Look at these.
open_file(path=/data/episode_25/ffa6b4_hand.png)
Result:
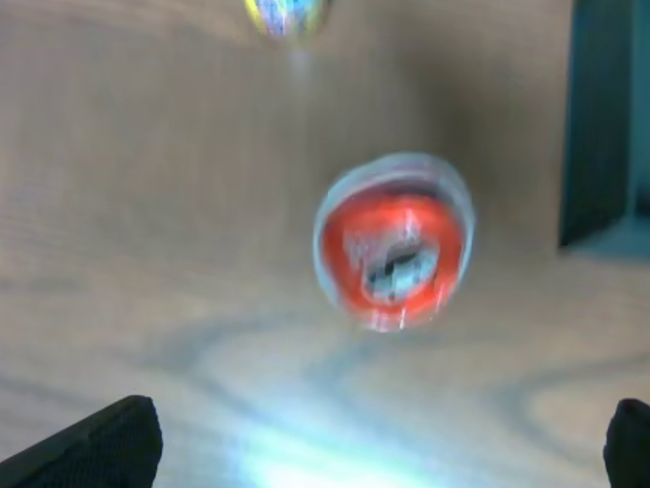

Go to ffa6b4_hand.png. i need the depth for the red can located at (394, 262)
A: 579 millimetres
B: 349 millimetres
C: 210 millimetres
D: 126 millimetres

C

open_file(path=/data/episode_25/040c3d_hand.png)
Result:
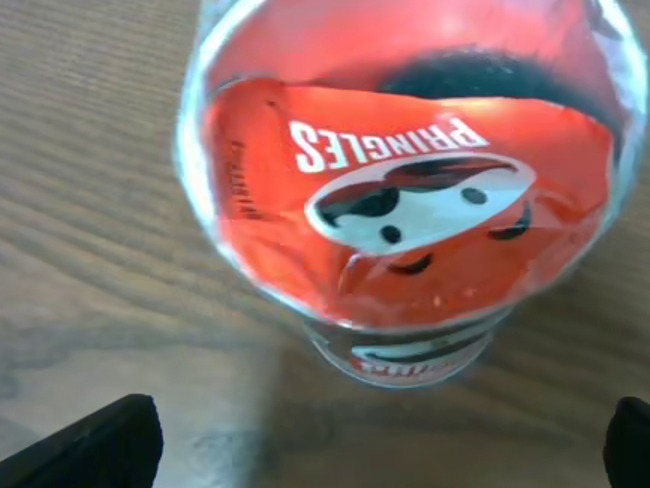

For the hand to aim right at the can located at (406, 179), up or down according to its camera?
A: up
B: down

A

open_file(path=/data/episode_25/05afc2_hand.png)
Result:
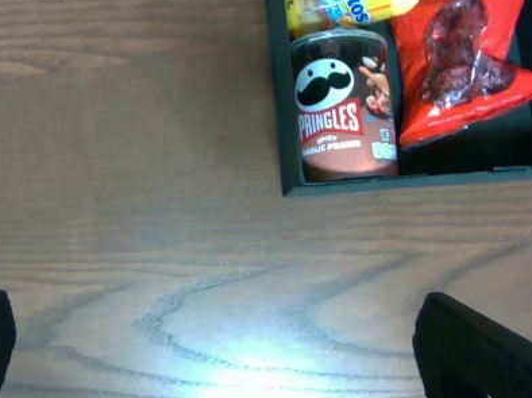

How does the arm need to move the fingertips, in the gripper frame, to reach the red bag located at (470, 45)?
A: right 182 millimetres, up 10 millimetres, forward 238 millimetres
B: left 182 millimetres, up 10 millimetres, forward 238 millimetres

A

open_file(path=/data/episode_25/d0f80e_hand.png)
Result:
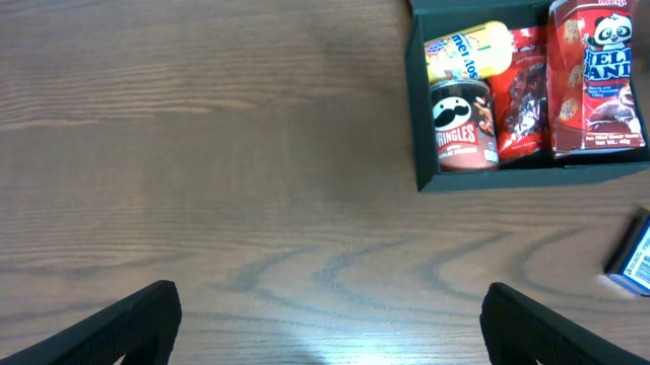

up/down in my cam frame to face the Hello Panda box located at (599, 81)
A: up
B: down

A

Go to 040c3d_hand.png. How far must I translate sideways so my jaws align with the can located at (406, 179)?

right 5 millimetres

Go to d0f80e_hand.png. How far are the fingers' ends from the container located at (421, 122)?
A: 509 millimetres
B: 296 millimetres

B

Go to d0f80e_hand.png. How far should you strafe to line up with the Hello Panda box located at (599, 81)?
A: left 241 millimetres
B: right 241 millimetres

B

